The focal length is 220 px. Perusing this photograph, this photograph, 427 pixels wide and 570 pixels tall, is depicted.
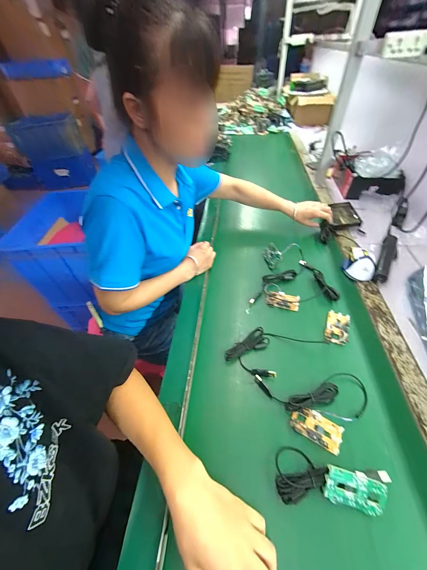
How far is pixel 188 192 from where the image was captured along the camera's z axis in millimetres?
609

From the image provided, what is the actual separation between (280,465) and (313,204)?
0.69 m

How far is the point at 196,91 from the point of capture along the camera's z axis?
36.8cm

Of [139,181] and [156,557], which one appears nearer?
[156,557]

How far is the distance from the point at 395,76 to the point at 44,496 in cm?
154.3

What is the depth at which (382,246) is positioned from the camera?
697 millimetres

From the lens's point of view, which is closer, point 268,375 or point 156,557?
point 156,557

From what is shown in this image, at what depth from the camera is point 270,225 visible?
0.82 meters

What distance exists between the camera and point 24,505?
196 millimetres

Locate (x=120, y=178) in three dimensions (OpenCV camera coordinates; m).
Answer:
(-0.182, -0.207, 0.437)

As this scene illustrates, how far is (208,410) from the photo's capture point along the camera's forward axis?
0.45 m

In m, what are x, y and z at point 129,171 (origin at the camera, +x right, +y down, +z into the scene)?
(-0.174, -0.233, 0.462)

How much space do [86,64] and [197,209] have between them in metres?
1.56

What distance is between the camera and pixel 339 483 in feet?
1.06

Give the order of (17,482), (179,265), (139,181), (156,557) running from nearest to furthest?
(17,482) < (156,557) < (139,181) < (179,265)

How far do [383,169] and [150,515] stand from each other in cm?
124.2

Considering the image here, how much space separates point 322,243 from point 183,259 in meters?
0.46

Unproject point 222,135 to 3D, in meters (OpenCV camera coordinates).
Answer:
(0.061, -1.008, 1.507)

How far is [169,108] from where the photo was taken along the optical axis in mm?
396

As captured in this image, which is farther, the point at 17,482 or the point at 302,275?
the point at 302,275

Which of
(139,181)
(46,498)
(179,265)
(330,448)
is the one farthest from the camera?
(179,265)

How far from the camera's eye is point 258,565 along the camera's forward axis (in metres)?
0.26

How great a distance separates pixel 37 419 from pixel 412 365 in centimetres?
63.1
